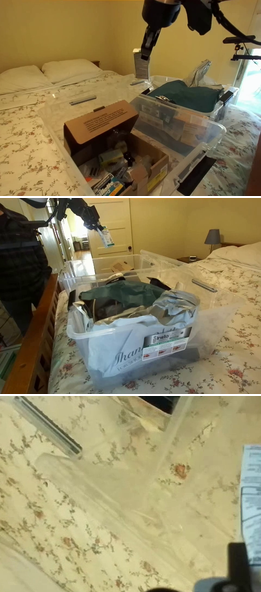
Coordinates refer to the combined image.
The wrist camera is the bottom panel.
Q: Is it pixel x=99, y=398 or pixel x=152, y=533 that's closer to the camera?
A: In the depth comparison of pixel x=99, y=398 and pixel x=152, y=533, the closer one is pixel x=99, y=398.
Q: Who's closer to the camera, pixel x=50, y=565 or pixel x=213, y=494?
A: Of pixel x=50, y=565 and pixel x=213, y=494, the shallower in depth is pixel x=213, y=494.
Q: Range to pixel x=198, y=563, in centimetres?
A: The z-distance from the camera to pixel x=198, y=563 is 97 cm.
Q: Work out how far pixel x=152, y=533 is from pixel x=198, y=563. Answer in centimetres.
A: The distance separating pixel x=152, y=533 and pixel x=198, y=563 is roughly 14 cm.
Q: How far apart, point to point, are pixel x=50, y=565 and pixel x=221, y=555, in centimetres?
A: Between pixel x=50, y=565 and pixel x=221, y=555, the distance is 76 cm.
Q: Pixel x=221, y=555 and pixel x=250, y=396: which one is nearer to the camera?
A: Weighing pixel x=221, y=555 against pixel x=250, y=396 for camera distance, the nearer is pixel x=250, y=396.
